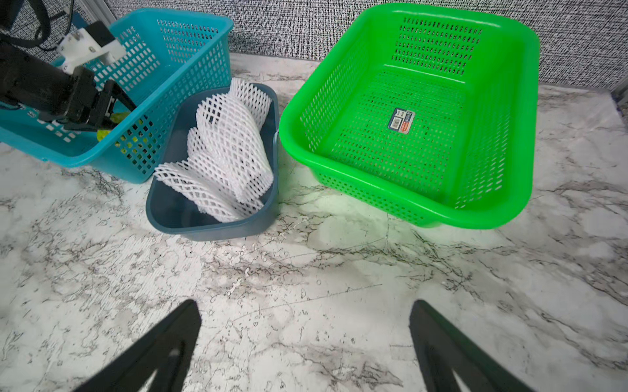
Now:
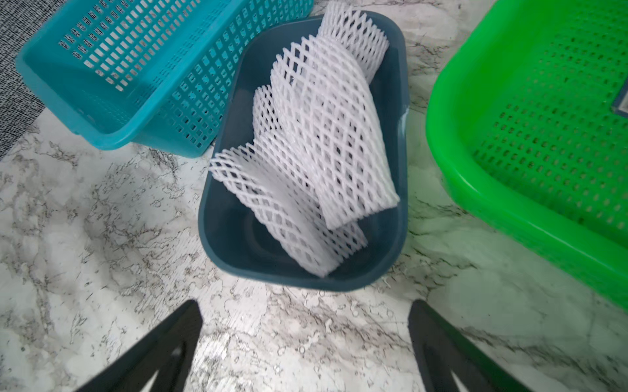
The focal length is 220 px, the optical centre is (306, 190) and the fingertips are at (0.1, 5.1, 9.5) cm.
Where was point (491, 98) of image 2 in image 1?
[334, 126]
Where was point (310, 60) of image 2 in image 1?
[217, 105]
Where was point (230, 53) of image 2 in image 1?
[169, 108]
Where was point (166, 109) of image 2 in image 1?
[121, 141]
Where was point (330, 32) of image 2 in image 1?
[234, 94]
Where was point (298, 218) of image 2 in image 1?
[218, 196]
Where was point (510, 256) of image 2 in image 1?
[350, 205]
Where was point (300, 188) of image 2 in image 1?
[221, 185]
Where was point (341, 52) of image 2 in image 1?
[235, 102]
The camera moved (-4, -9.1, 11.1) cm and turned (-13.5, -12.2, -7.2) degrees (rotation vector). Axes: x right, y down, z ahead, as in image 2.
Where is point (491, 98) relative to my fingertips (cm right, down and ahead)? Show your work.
Same point in image 1: (334, 126)
Lens distortion: small
With the camera's turn undone = (334, 126) rotated by (13.5, 12.2, 7.2) degrees = (403, 66)
Parallax in x = 403 - 491 = -88 px
Pixels from centre = 403 - 306 = 97 px
Depth = (focal length × move right - pixels from centre × move ahead) / parallax = (220 × (-4) - 97 × 11.1) / (-88) = (-880 - 1076.7) / (-88) = -1956.7 / (-88) = 22.2 cm
Right of the camera ≈ 18.8 cm
Down from the camera ≈ -8.7 cm
From the fingertips = (right, down, depth) - fingertips = (18.8, -8.7, 22.2) - (0.1, 5.1, 9.5) = (18.7, -13.8, 12.7) cm
If I closed now, would that point be between the fingertips? no
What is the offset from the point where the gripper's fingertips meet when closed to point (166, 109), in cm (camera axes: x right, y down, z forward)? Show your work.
Same point in image 1: (121, 141)
Lens distortion: small
With the camera's turn undone = (121, 141) rotated by (13.5, 12.2, 7.2) degrees = (188, 74)
Parallax in y = 74 - 109 = -35 px
Pixels from centre = 74 - 190 = -116 px
Depth = (focal length × move down - pixels from centre × move ahead) / parallax = (220 × (-9.1) - (-116) × 11.1) / (-35) = (-2002 - (-1287.6)) / (-35) = -714.4 / (-35) = 20.4 cm
Right of the camera ≈ -12.9 cm
Down from the camera ≈ -6.9 cm
From the fingertips = (right, down, depth) - fingertips = (-12.9, -6.9, 20.4) - (0.1, 5.1, 9.5) = (-13.0, -12.0, 10.9) cm
If I closed now, would that point be between the fingertips? no
